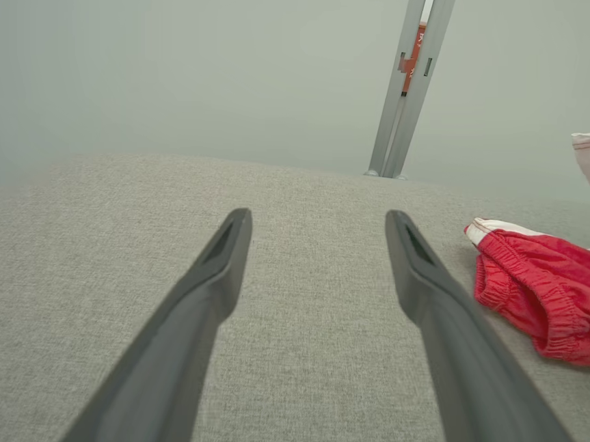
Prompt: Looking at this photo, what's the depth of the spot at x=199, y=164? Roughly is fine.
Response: 0.43 m

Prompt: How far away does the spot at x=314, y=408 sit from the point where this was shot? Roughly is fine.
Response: 0.19 m

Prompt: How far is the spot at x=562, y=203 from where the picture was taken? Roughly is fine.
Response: 0.47 m

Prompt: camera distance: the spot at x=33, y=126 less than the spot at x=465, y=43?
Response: No

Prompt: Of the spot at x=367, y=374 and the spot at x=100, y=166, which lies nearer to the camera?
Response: The spot at x=367, y=374

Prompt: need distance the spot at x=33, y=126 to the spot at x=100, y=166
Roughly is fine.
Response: 0.51 m

